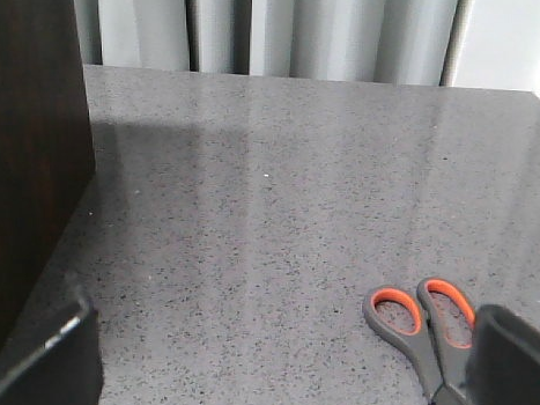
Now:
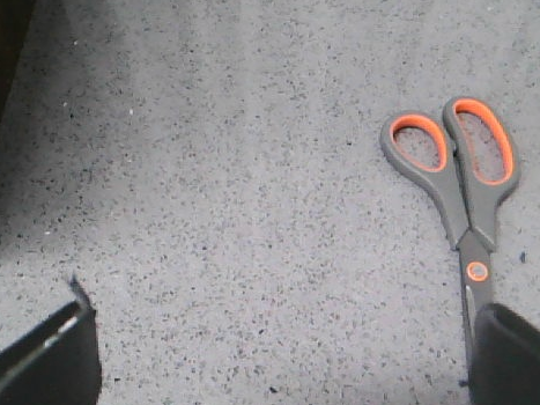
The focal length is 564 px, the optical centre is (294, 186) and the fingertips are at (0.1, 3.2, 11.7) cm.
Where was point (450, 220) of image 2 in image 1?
[425, 376]
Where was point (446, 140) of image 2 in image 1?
[420, 310]
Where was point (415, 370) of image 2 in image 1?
out of view
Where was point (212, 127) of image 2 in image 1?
[217, 293]
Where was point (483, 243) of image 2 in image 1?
[456, 399]
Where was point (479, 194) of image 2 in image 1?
[450, 356]
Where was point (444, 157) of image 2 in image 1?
[418, 324]
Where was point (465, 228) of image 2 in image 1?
[439, 384]
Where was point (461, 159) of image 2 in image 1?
[434, 327]
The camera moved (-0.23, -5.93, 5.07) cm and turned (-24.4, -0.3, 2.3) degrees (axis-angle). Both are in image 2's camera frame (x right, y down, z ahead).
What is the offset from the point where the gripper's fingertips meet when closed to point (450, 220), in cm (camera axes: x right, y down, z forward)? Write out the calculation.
Same point in image 1: (425, 376)
Lens distortion: small
Corrected for the turn = (425, 376) rotated by (24.4, 0.3, -2.3) degrees = (425, 124)
Parallax in y = 124 - 220 = -96 px
Pixels from centre = 124 - 186 = -62 px
Depth = (focal length * move down - pixels from centre * move ahead) / parallax = (564 * (-5.93) - (-62) * 5.07) / (-96) = (-3344.52 - (-314.34)) / (-96) = -3030.18 / (-96) = 31.6 cm
Right of the camera = (x - centre x) * depth / focal length = (450 - 294) * 31.6 / 564 = 8.7 cm
Down from the camera = (y - centre y) * depth / focal length = (220 - 186) * 31.6 / 564 = 1.9 cm
Offset = (right, down, depth) - fingertips = (8.7, 1.9, 31.6) - (0.1, 3.2, 11.7) = (8.6, -1.3, 19.9) cm
Would closing now pinch that exact spot? no
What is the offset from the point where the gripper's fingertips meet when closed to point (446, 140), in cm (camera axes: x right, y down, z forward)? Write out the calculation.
Same point in image 1: (420, 310)
Lens distortion: small
Corrected for the turn = (420, 310) rotated by (24.4, 0.3, -2.3) degrees = (423, 61)
Parallax in y = 61 - 140 = -79 px
Pixels from centre = 61 - 186 = -125 px
Depth = (focal length * move down - pixels from centre * move ahead) / parallax = (564 * (-5.93) - (-125) * 5.07) / (-79) = (-3344.52 - (-633.75)) / (-79) = -2710.77 / (-79) = 34.3 cm
Right of the camera = (x - centre x) * depth / focal length = (446 - 294) * 34.3 / 564 = 9.2 cm
Down from the camera = (y - centre y) * depth / focal length = (140 - 186) * 34.3 / 564 = -2.8 cm
Offset = (right, down, depth) - fingertips = (9.2, -2.8, 34.3) - (0.1, 3.2, 11.7) = (9.1, -6.0, 22.6) cm
Would closing now pinch that exact spot? no
